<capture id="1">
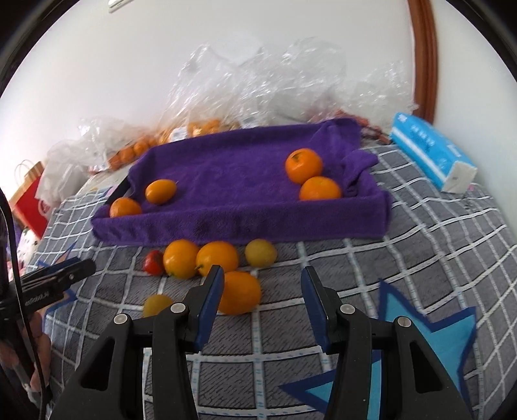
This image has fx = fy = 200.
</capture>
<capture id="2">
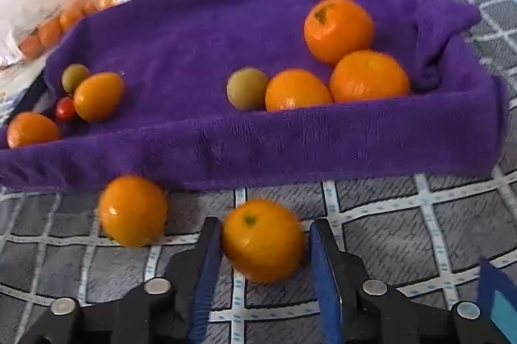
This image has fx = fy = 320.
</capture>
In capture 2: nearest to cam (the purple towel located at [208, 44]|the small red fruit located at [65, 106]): The small red fruit
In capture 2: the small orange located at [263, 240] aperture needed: 0.028 metres
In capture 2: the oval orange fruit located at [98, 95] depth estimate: 0.191 metres
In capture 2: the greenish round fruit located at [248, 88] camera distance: 0.167 metres
